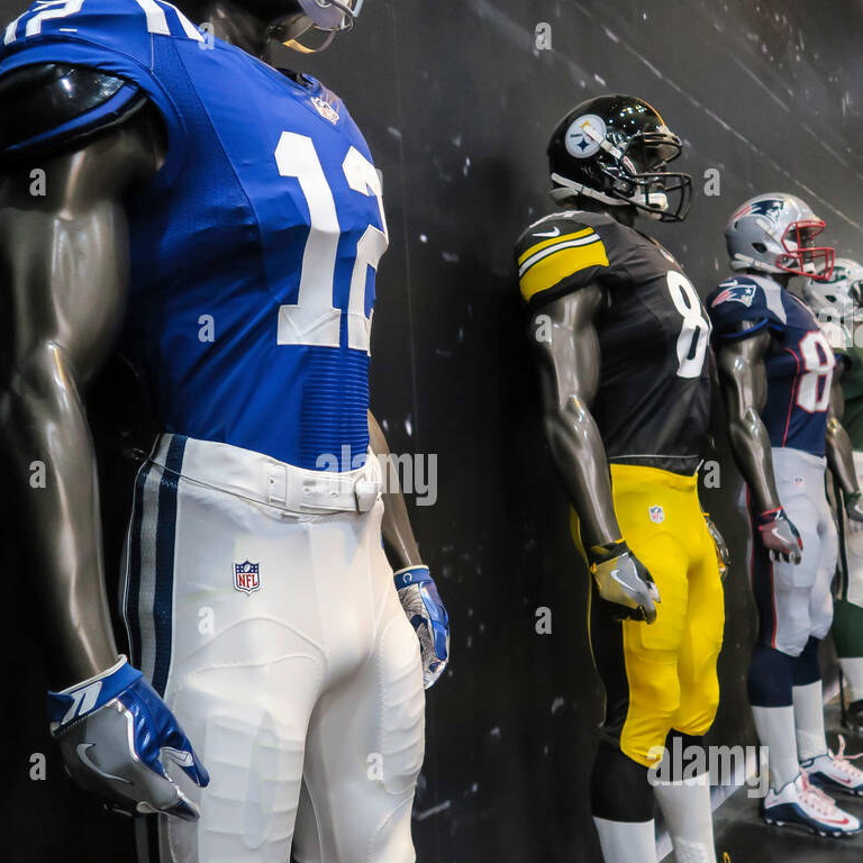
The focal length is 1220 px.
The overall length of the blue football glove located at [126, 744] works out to 0.19 m.
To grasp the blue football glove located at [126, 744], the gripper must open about 0.12 m.
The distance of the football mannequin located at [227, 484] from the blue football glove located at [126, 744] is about 0.36 m.
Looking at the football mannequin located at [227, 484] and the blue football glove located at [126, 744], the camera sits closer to the blue football glove.
